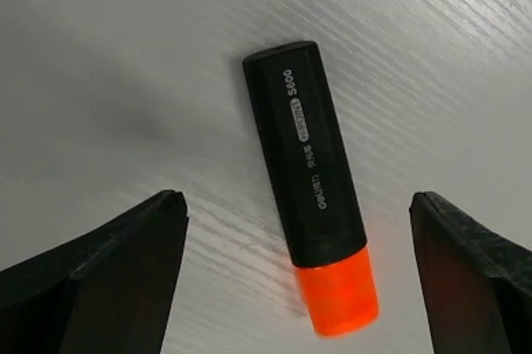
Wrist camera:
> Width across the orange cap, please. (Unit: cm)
about 2.5 centimeters
